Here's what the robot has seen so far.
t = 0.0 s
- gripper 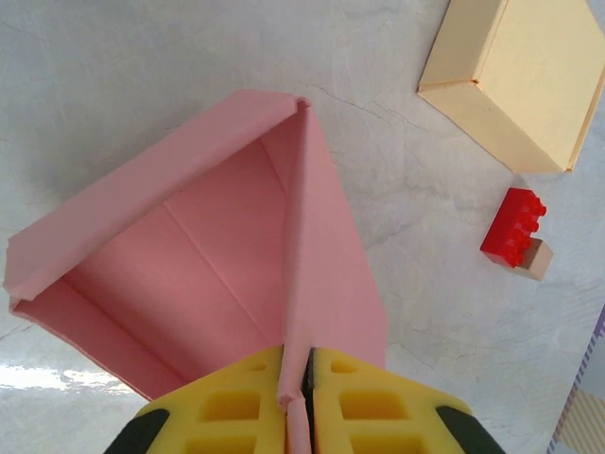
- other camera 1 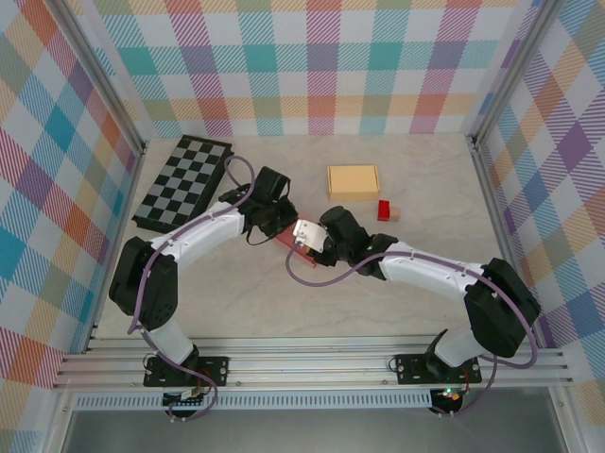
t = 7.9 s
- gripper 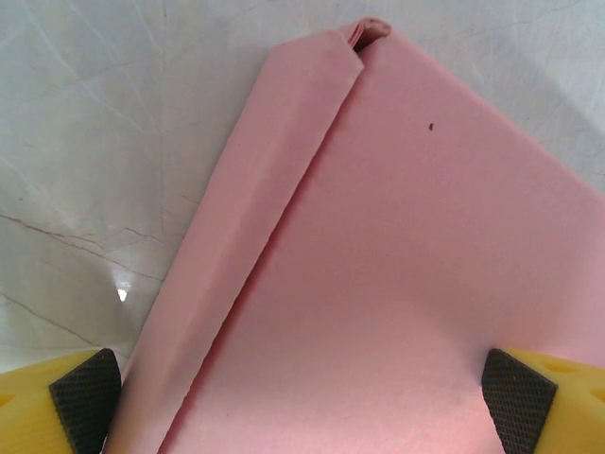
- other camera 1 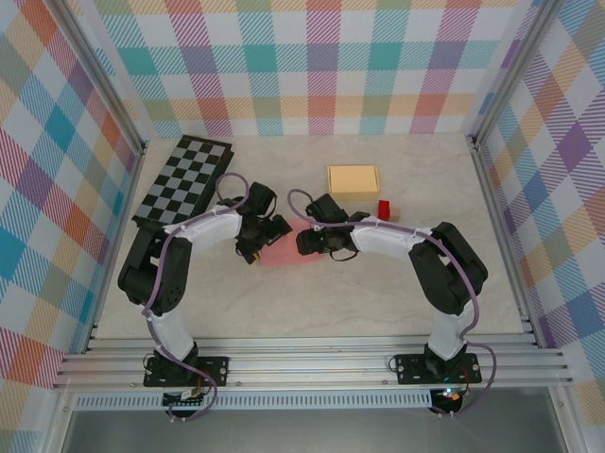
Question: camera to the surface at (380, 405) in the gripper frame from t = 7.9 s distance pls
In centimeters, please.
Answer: It's roughly 8.4 centimeters from the lens.

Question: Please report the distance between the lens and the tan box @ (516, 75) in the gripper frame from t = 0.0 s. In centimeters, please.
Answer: The depth is 23.1 centimeters.

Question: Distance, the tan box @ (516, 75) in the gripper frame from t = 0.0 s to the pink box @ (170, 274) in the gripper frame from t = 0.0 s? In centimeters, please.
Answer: About 23.7 centimeters, straight-line.

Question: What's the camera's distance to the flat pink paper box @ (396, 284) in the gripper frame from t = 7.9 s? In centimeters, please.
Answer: That's 7.3 centimeters.

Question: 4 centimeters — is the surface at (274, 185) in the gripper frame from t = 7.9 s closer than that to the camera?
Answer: no

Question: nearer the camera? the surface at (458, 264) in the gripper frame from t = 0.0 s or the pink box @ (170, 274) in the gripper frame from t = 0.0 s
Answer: The nearer one is the pink box @ (170, 274) in the gripper frame from t = 0.0 s.

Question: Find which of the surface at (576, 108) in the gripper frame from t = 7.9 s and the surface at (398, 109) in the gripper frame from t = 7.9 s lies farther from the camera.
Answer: The surface at (576, 108) in the gripper frame from t = 7.9 s is deeper.

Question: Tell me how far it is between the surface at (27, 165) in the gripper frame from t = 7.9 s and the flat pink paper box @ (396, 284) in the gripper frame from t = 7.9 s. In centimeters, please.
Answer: Close to 8.1 centimeters.

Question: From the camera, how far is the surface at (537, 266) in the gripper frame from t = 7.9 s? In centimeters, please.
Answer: Looks like 8.3 centimeters.

